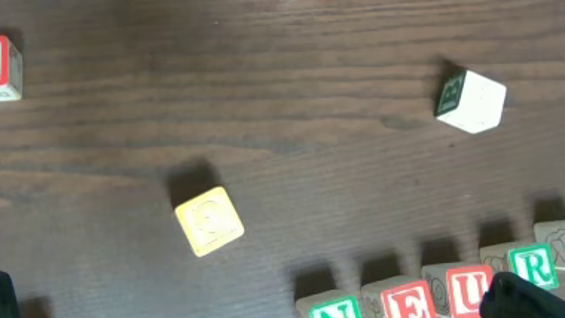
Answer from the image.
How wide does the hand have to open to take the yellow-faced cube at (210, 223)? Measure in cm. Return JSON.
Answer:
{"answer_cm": 3.0}
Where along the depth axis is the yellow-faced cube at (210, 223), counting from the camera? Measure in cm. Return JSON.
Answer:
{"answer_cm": 27.0}
